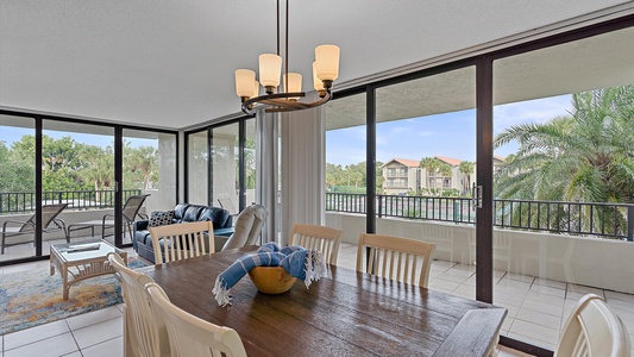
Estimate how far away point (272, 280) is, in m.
1.473
